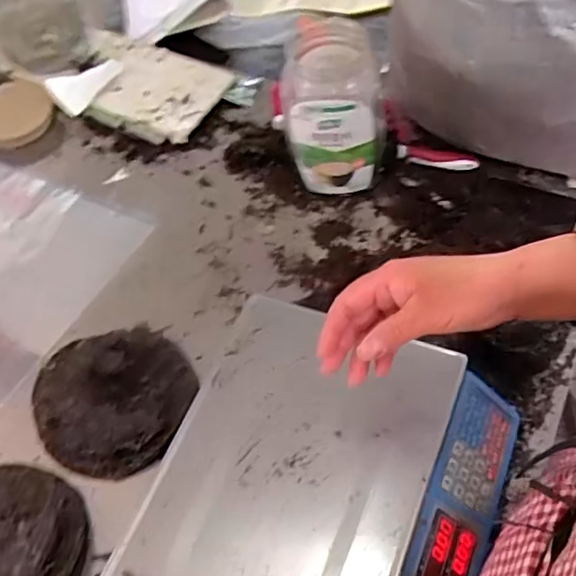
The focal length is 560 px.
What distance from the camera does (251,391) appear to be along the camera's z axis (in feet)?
1.76

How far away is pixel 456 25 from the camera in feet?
2.33

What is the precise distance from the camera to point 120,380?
2.468 ft

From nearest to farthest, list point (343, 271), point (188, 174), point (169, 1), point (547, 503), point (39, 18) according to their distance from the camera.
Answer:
point (547, 503), point (343, 271), point (188, 174), point (39, 18), point (169, 1)

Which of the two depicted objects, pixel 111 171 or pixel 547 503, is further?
pixel 111 171

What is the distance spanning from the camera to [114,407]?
0.74 metres

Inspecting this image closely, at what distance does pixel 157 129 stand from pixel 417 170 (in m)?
0.44

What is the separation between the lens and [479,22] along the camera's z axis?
68.0 cm

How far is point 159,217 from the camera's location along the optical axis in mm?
910

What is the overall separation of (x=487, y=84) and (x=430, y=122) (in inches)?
7.74

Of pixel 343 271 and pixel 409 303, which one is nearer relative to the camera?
pixel 409 303

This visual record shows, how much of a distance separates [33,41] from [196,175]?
44.3cm

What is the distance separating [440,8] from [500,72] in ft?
0.35

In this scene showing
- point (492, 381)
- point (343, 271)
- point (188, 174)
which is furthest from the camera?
point (188, 174)

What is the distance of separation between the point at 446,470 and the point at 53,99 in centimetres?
92.2

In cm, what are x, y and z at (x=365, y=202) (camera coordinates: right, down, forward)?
(12.5, -13.1, 90.9)

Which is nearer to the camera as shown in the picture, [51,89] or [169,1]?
[51,89]

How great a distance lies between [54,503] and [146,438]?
13.1 cm

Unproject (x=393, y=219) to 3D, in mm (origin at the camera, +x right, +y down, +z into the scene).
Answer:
(166, -102, 880)

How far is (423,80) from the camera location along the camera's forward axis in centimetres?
87.3

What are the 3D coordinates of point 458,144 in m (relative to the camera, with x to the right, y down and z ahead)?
(0.278, -0.227, 0.922)

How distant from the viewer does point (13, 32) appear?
47.30 inches

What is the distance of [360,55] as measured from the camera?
0.87 meters
